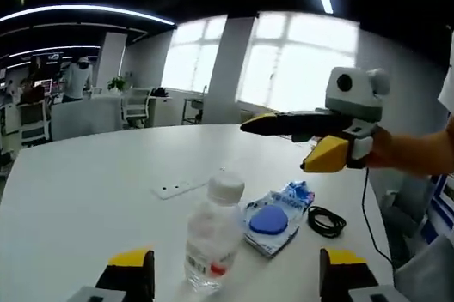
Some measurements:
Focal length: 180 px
[INFO] grip width for the upright bottle: 2.3 inches
